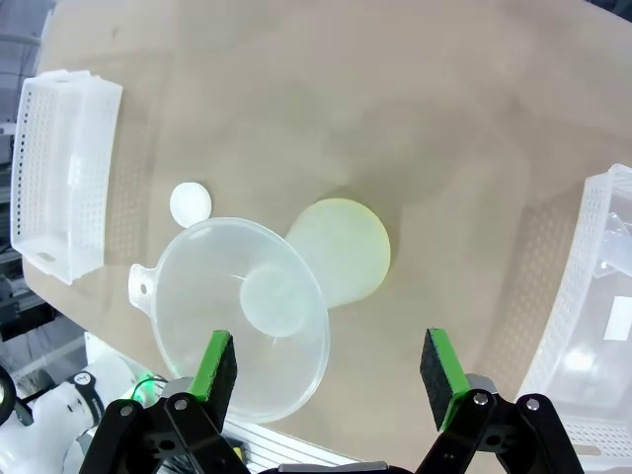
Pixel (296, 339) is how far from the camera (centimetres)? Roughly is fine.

around 19 centimetres

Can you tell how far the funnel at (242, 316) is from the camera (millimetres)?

around 210 millimetres

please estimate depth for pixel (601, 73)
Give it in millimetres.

around 249 millimetres

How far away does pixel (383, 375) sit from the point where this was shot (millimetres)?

around 370 millimetres

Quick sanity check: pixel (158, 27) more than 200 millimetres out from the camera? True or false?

true

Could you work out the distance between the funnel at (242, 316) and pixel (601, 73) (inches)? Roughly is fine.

around 16 inches

